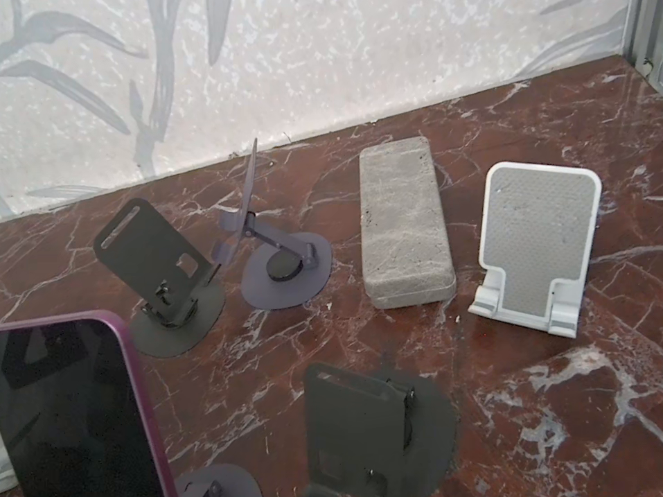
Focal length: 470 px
Input: Does the grey block measure less than 10 cm from side to side? Write 1 for yes and 0 for no.
Output: 1
Input: how far away is the dark grey stand @ (141, 249) from the camera in this shot
Answer in cm. Tell me briefly.
Output: The depth at the dark grey stand @ (141, 249) is 34.9 cm.
Input: Range to the grey block in cm? Use a full sentence.
Output: By my estimate, the grey block is 33.7 cm from the camera.
